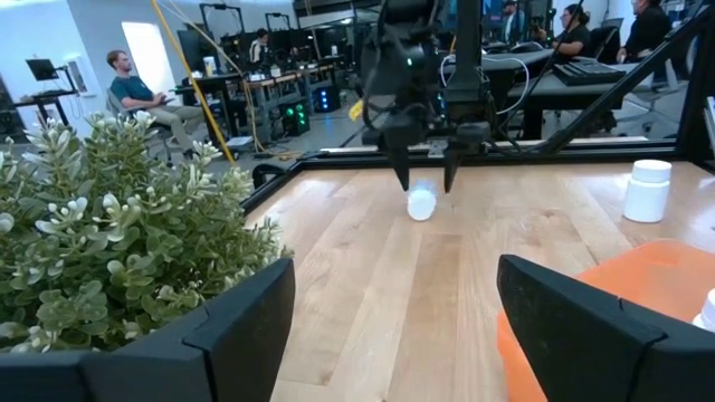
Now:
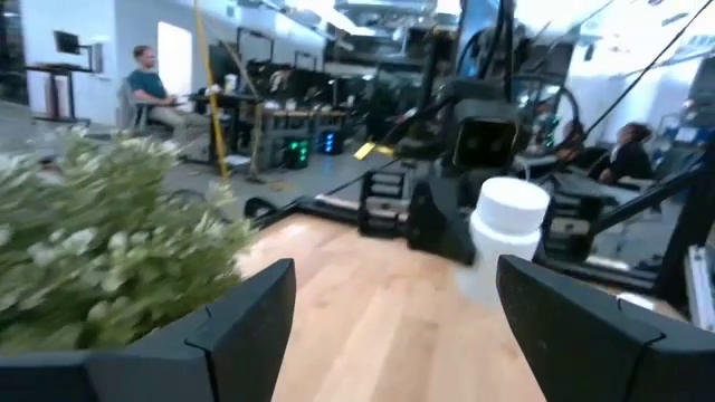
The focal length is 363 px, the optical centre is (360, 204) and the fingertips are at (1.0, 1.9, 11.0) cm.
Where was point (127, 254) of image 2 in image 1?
[122, 208]
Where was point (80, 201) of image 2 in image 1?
[69, 175]
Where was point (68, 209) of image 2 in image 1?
[59, 185]
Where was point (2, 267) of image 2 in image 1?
[17, 247]
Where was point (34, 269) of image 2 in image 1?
[45, 243]
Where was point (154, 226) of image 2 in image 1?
[146, 186]
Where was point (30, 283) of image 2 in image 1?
[47, 254]
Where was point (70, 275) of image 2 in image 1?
[80, 240]
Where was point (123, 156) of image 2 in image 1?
[102, 135]
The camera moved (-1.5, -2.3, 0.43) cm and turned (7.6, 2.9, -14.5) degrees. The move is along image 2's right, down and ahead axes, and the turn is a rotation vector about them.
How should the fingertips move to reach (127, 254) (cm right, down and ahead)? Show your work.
In image 1: (122, 208)
Lens distortion: small
Corrected for the turn = (122, 208) rotated by (-7.6, -2.9, 14.5) degrees = (96, 192)
Disparity in y = 192 - 254 = -62 px
Pixels from centre = 192 - 204 = -12 px
Depth = (focal length · move down - pixels from centre · move ahead) / disparity = (363 · (-2.3) - (-12) · 0.43) / (-62) = (-834.9 - (-5.16)) / (-62) = -829.74 / (-62) = 13.4 cm
Right of the camera = (x - centre x) · depth / focal length = (127 - 360) · 13.4 / 363 = -8.6 cm
Down from the camera = (y - centre y) · depth / focal length = (254 - 204) · 13.4 / 363 = 1.8 cm
From the fingertips = (right, down, depth) - fingertips = (-8.6, 1.8, 13.4) - (1.0, 1.9, 11.0) = (-9.6, -0.1, 2.4) cm
Would the fingertips close on that exact spot? no
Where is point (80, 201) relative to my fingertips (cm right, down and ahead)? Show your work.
In image 1: (69, 175)
Lens distortion: small
Corrected for the turn = (69, 175) rotated by (-7.6, -2.9, 14.5) degrees = (54, 146)
Disparity in y = 146 - 201 = -55 px
Pixels from centre = 146 - 204 = -58 px
Depth = (focal length · move down - pixels from centre · move ahead) / disparity = (363 · (-2.3) - (-58) · 0.43) / (-55) = (-834.9 - (-24.94)) / (-55) = -809.96 / (-55) = 14.7 cm
Right of the camera ≈ -11.5 cm
Down from the camera ≈ -0.1 cm
From the fingertips = (right, down, depth) - fingertips = (-11.5, -0.1, 14.7) - (1.0, 1.9, 11.0) = (-12.5, -2.0, 3.7) cm
Would the fingertips close on that exact spot? no
